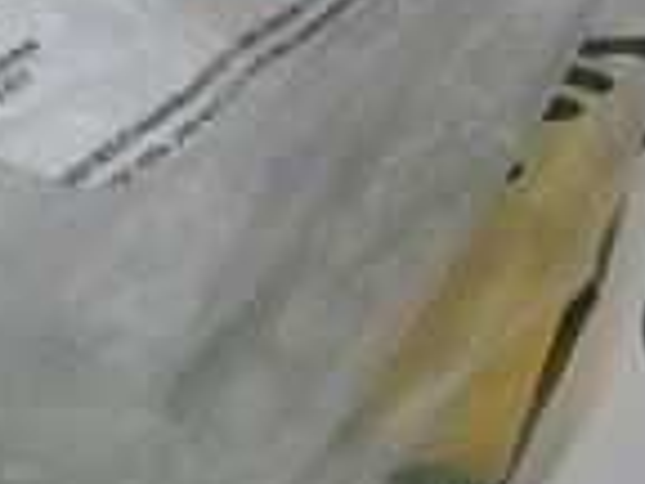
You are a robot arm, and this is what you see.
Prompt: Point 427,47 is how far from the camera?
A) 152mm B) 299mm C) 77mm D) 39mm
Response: A)

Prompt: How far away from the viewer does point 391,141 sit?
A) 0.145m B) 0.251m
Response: A)

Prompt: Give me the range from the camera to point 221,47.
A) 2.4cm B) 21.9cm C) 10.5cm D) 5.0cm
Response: B)

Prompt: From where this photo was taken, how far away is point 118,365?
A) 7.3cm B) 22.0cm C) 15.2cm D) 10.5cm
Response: D)

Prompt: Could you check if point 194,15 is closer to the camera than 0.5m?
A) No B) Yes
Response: B)

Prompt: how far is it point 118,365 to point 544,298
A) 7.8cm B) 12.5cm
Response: A)

